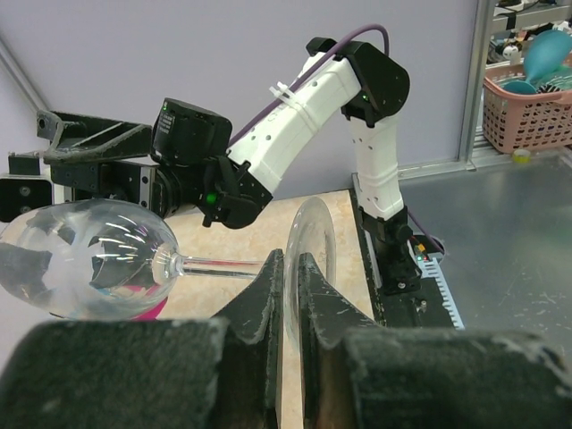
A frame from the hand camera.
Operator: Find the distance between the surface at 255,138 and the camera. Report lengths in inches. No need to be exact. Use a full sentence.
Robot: In camera coordinates, the surface at 255,138 has a depth of 16 in.
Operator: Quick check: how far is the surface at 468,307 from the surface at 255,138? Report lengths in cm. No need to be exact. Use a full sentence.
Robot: The distance of the surface at 468,307 from the surface at 255,138 is about 48 cm.
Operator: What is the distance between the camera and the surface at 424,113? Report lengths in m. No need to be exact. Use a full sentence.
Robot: Relative to the camera, the surface at 424,113 sits at a depth of 0.86 m.
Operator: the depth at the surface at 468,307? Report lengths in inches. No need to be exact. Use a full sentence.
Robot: Measured from the camera, the surface at 468,307 is 24 in away.
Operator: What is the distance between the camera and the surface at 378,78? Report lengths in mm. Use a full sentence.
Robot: The camera is separated from the surface at 378,78 by 428 mm.
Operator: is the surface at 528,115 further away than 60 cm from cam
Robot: Yes.
